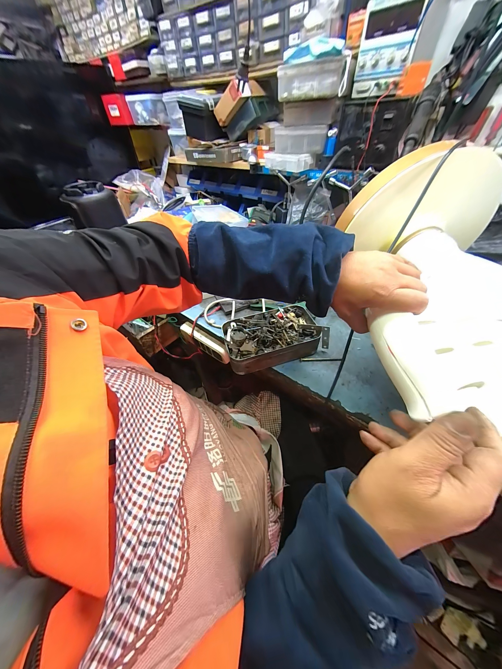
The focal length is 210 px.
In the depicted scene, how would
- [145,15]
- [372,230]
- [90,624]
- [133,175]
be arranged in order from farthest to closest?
[133,175]
[145,15]
[372,230]
[90,624]

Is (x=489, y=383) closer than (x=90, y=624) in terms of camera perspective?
No

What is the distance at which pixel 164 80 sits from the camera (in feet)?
3.105

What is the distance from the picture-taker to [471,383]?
0.224 m

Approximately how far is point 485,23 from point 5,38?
203.4cm

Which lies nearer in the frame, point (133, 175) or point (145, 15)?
point (145, 15)

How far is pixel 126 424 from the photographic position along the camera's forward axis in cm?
17.9

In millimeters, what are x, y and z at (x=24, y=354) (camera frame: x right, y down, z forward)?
(-157, 14, 146)

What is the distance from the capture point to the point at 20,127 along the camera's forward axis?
151.3 centimetres

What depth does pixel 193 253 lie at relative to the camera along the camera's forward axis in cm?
31.5

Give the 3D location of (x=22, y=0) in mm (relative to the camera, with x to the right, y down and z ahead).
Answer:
(-1136, -1666, 1049)

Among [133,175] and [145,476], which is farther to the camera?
[133,175]

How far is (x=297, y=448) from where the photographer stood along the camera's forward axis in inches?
19.51

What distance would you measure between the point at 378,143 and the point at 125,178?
1.408m

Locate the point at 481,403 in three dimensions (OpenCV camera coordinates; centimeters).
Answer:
(23.4, 7.0, 21.4)

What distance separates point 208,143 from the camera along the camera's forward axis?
85.3 cm

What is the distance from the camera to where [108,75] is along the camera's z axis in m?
1.056

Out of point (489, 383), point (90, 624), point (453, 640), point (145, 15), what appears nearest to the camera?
point (90, 624)

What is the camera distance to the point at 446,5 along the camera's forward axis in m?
0.512

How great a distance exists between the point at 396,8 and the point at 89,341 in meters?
0.879

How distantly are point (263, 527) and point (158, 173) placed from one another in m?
1.823

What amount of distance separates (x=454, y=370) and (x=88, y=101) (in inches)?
76.80

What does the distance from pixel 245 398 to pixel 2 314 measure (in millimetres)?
568
